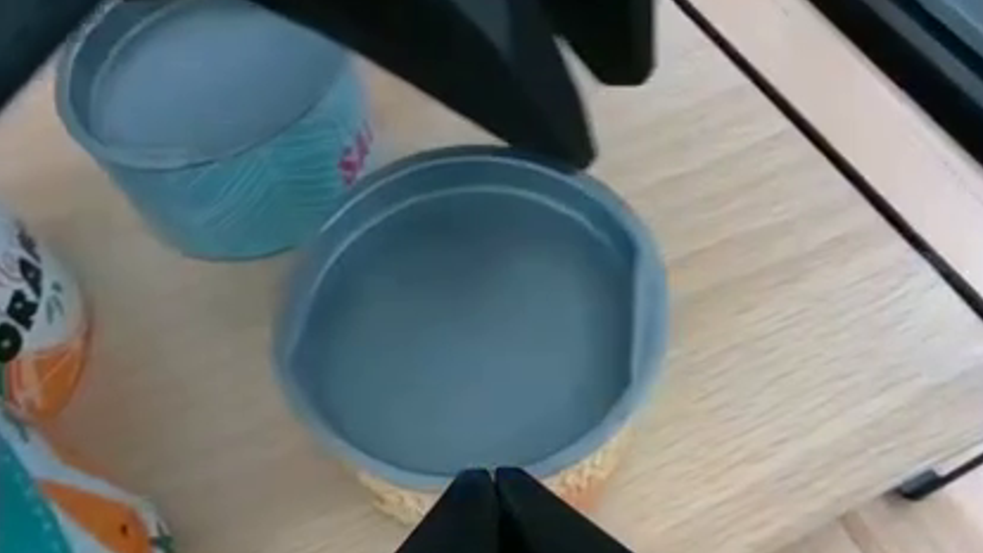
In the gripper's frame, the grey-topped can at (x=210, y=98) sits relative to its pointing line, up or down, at 5.3 centimetres up.
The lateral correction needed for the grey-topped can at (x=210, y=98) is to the left.
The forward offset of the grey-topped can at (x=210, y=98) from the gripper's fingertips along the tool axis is 6.9 centimetres.
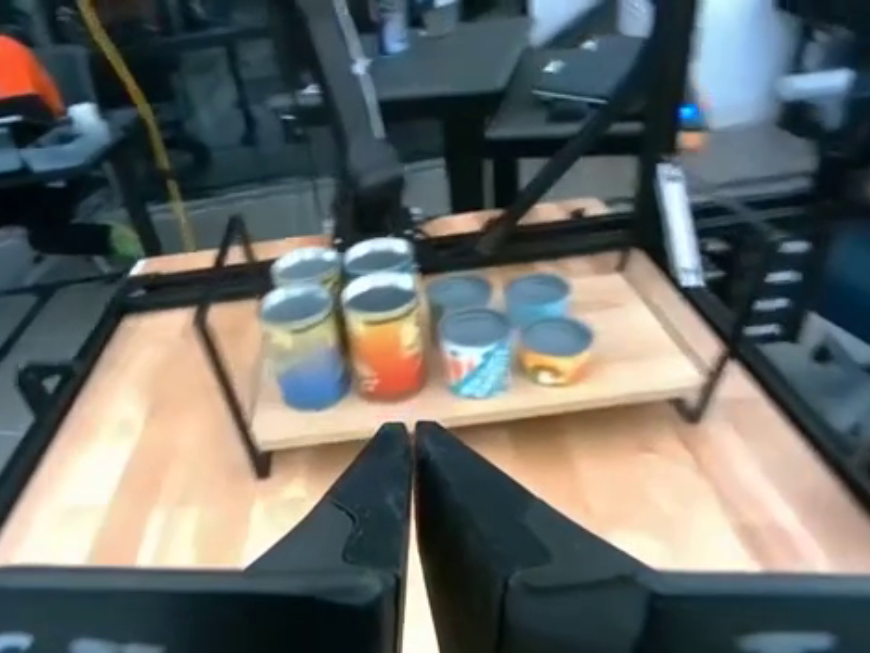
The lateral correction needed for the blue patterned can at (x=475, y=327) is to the right.
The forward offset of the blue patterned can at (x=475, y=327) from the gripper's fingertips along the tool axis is 41.5 centimetres.
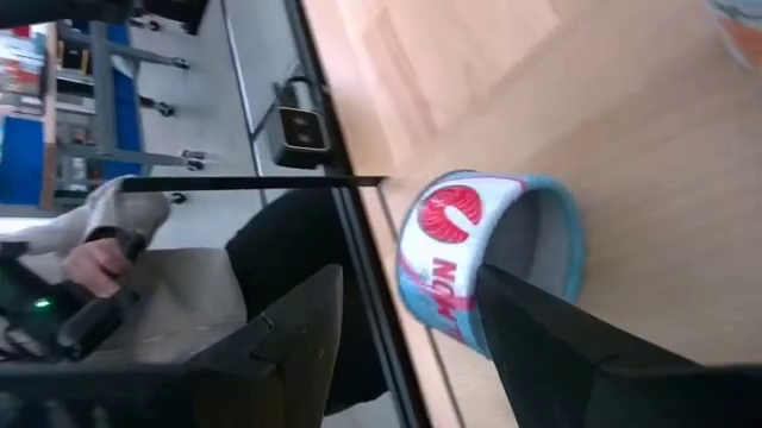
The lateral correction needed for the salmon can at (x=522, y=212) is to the right.
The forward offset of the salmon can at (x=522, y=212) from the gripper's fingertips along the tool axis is 4.0 centimetres.
